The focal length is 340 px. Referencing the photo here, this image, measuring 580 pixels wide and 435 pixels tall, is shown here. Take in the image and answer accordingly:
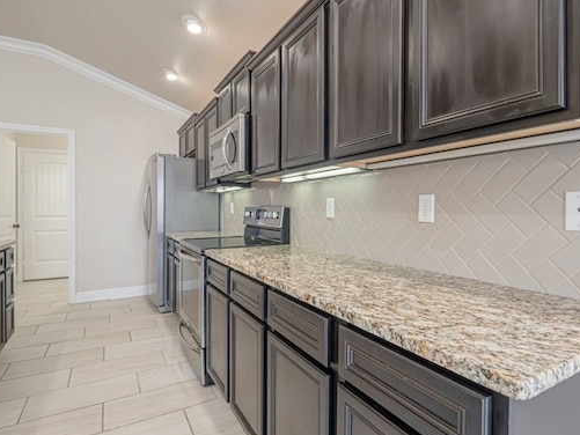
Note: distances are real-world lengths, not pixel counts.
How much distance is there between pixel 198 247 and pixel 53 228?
4713mm

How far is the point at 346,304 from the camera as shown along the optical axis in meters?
0.93

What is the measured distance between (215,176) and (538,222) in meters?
2.28

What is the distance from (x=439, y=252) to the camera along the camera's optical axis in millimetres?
1364

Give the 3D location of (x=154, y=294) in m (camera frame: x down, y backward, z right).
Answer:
(0.90, -3.98, -1.58)

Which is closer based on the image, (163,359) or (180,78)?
(163,359)

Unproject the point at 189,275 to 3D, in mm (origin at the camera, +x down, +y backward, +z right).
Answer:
(431, -2488, -736)

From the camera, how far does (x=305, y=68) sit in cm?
169

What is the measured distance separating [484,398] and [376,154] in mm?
915

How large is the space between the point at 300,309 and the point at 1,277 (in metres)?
2.61

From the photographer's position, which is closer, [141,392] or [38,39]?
[141,392]

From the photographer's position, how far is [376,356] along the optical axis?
0.81 metres

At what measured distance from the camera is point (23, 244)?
213 inches

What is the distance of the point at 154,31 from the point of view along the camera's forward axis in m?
3.01

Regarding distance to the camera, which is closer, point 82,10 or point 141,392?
point 141,392

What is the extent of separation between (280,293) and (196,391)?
133 centimetres

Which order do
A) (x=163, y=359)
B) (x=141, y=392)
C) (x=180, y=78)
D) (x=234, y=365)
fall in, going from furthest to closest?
(x=180, y=78) > (x=163, y=359) > (x=141, y=392) > (x=234, y=365)

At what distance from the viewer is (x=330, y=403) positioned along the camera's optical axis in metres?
1.00

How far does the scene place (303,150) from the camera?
1713 millimetres

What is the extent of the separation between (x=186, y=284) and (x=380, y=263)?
61.3 inches

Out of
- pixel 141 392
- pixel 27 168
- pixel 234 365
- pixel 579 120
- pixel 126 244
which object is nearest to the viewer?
pixel 579 120

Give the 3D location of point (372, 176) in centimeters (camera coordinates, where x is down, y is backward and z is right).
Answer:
(-21, -171, 42)

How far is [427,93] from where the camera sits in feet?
3.44
